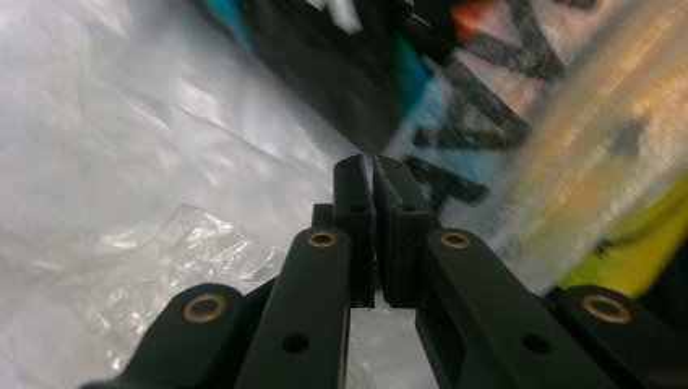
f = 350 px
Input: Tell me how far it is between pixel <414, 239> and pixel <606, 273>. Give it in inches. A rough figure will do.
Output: About 5 in.
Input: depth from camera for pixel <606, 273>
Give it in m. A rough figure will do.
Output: About 0.16 m.
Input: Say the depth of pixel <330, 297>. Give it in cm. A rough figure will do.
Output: About 6 cm.
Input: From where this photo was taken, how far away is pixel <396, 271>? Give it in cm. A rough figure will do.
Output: About 8 cm.
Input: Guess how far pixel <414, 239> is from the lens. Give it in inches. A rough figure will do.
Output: About 3 in.
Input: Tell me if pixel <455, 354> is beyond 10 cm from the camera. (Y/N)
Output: N.
